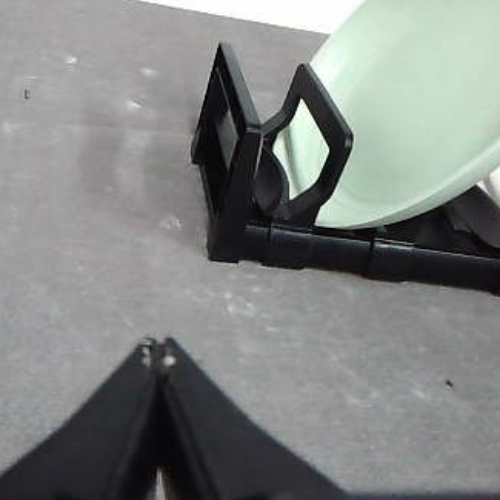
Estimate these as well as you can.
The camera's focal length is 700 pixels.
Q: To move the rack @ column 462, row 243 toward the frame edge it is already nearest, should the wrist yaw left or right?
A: left
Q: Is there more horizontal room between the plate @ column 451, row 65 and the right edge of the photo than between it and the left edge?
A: no
